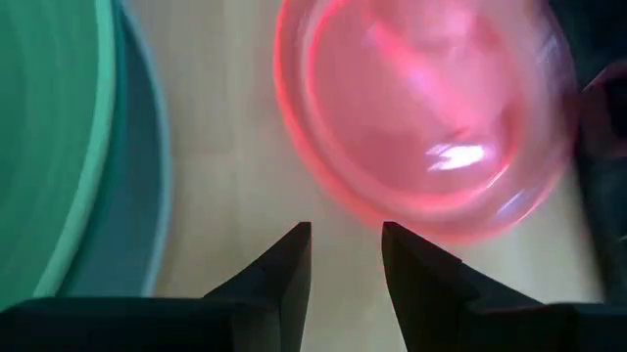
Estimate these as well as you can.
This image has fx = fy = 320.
Prompt: How big a vertical shift, in the gripper's own frame, aims the gripper at the green plate at <57, 54>? Reply in plain English.
Response: Roughly 5.9 centimeters up.

Prompt: Ignoring left-right and up-down, how far ahead of the fingers along the tool axis is the green plate at <57, 54>? Reply in plain English.
Response: 2.8 centimeters or so.

Prompt: hmm, the green plate at <57, 54>... left of my hand or right? Reply in plain English.
Response: Left.

